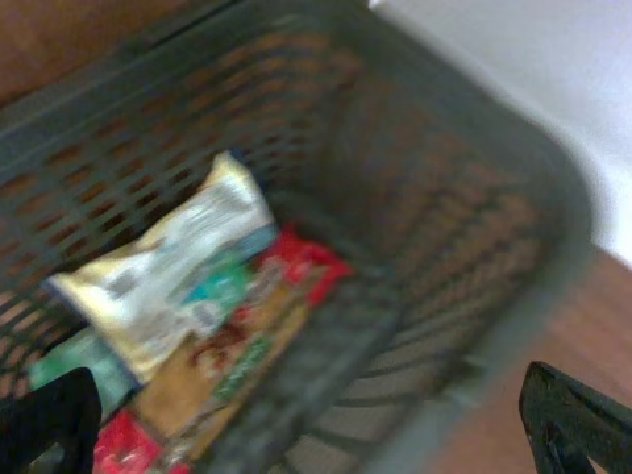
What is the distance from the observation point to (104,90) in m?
0.271

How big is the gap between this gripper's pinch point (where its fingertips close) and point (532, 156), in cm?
24.0

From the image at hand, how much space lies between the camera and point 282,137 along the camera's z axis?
1.425ft

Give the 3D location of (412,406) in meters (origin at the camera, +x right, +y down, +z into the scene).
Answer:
(0.050, 0.087, 0.220)

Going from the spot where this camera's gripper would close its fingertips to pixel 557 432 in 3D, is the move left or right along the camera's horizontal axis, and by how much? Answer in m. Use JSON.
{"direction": "right", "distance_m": 0.048}

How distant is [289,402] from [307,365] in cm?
4.1

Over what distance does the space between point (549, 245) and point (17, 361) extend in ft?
1.422

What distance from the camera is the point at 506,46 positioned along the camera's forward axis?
0.499 m

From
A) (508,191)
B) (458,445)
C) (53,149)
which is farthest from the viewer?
(458,445)

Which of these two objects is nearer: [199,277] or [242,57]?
[242,57]

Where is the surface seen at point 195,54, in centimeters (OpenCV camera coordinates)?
(-8.6, -13.0, 30.3)

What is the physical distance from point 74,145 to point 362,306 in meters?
0.319

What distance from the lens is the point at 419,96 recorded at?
0.307 m

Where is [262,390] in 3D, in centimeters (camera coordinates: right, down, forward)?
(-5.4, 15.5, 42.9)

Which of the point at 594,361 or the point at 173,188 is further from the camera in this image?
the point at 594,361

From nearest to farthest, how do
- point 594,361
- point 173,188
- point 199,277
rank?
1. point 173,188
2. point 199,277
3. point 594,361

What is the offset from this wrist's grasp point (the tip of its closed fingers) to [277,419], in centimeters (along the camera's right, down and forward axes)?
(-3.7, 14.6, 32.4)

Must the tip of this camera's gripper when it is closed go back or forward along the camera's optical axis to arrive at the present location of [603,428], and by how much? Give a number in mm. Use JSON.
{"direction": "back", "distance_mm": 25}

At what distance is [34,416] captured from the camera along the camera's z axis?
7.3cm

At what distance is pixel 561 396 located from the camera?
0.266 ft

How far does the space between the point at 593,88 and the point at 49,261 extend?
552 millimetres

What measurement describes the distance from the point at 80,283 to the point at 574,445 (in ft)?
1.184

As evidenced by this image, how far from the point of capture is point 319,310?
1.536 feet

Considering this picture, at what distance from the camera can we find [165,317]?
39.6 cm

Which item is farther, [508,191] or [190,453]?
[190,453]

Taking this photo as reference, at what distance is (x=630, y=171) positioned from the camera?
19.18 inches

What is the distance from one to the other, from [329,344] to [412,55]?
0.959ft
